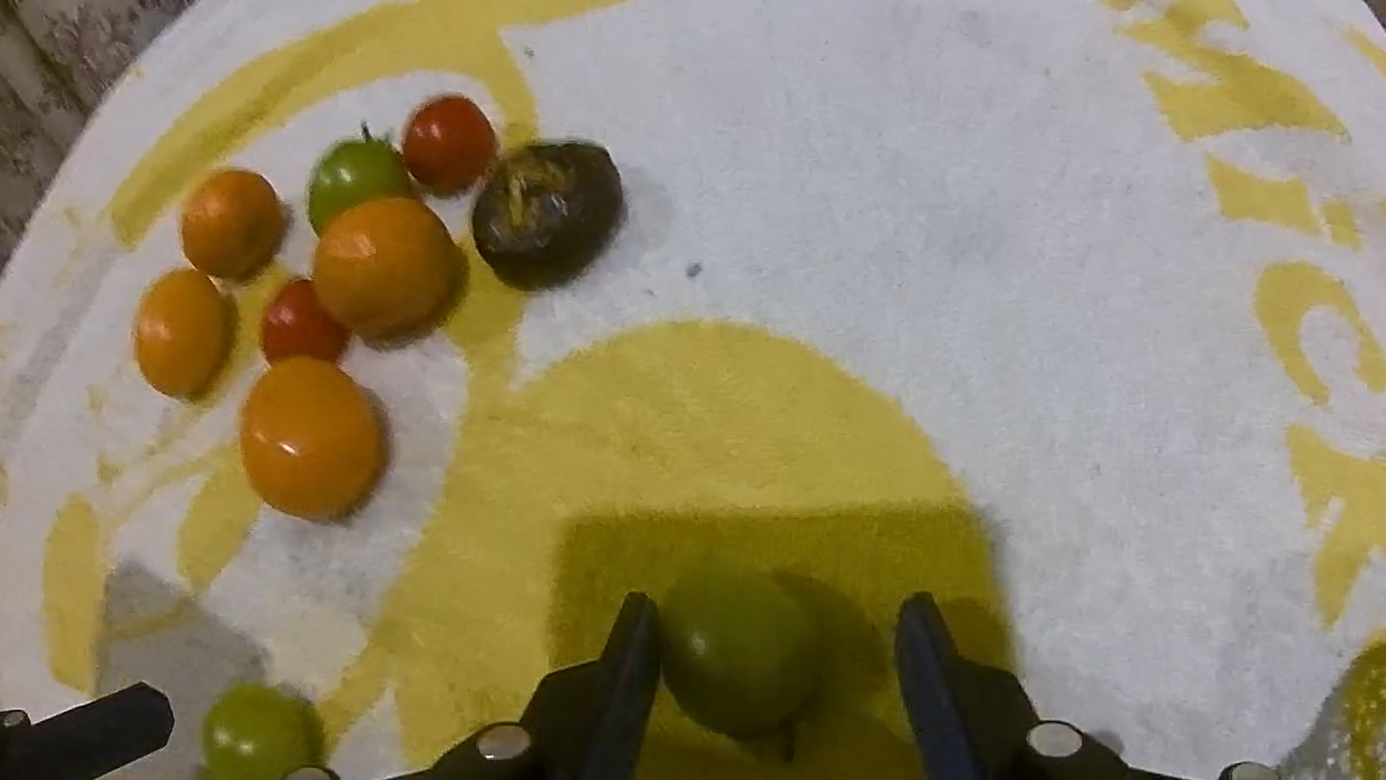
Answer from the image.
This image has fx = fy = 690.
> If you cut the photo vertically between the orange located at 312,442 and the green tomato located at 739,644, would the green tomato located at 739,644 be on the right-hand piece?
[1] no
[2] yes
2
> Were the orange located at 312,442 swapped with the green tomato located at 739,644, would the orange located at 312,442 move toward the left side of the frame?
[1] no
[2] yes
1
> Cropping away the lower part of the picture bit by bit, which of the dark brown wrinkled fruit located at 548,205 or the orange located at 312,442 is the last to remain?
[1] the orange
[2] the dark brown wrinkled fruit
2
